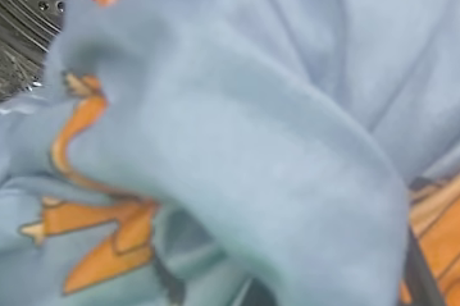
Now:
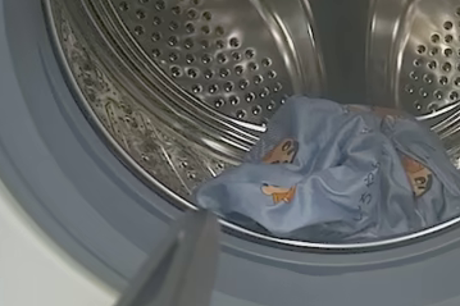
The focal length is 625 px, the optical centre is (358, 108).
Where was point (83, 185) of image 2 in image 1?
out of view
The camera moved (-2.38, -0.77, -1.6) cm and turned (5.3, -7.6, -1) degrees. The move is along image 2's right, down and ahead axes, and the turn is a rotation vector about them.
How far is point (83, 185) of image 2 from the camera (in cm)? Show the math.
Same point in image 1: out of view, so can't triangulate
Estimated depth ≈ 28.4 cm
